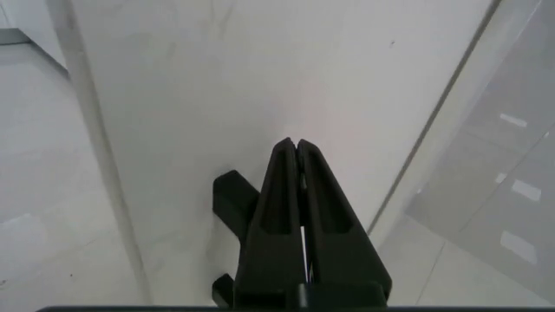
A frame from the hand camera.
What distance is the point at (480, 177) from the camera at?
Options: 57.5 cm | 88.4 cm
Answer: 88.4 cm
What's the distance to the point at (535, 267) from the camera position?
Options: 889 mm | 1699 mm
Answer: 889 mm
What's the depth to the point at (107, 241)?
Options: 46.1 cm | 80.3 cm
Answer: 80.3 cm
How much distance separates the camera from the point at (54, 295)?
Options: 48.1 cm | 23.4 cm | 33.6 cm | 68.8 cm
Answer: 68.8 cm
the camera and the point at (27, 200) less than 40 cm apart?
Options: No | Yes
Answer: No
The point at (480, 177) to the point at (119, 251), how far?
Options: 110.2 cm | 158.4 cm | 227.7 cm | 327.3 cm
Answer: 110.2 cm
